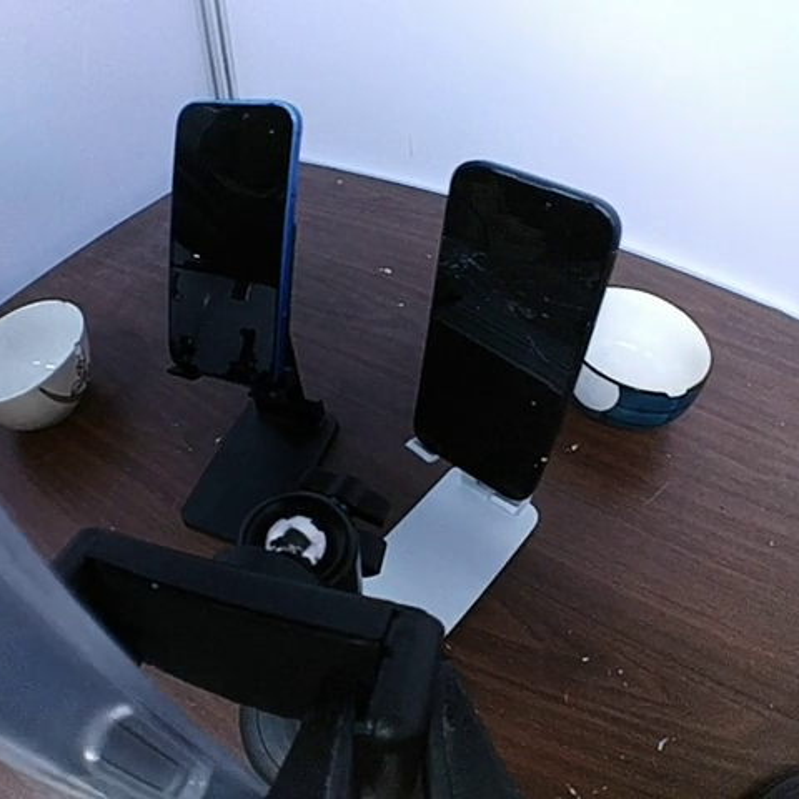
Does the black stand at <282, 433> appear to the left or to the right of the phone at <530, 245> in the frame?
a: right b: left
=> b: left
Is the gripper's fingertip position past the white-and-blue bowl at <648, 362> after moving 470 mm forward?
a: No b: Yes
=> b: Yes
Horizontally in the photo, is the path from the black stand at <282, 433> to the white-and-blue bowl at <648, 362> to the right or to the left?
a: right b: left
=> a: right
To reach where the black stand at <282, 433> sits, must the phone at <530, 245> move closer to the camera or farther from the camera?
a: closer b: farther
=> b: farther
